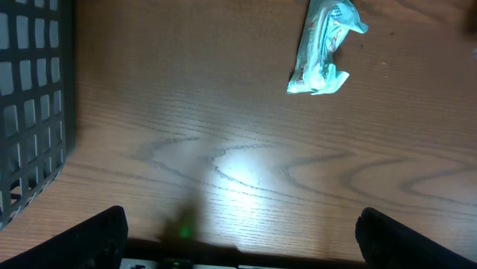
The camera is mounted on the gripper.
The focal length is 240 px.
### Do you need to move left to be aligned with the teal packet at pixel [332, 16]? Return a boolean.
False

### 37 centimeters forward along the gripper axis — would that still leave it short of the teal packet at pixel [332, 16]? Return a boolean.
False

